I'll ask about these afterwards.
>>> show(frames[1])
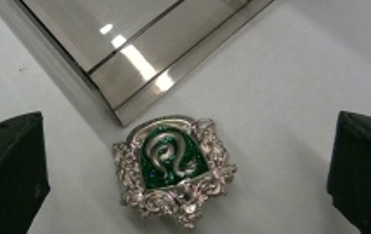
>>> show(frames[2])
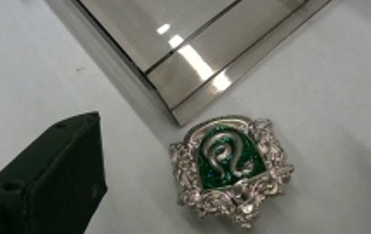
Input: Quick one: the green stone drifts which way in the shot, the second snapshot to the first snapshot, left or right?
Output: left
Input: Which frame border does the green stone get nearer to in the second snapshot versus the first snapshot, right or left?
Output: right
